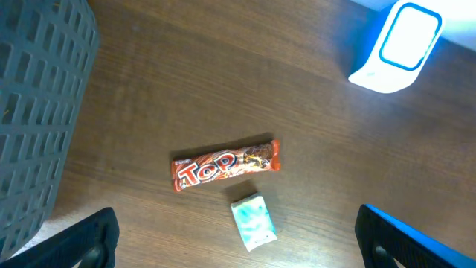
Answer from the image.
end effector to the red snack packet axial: 25.0cm
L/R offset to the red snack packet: left by 3.4cm
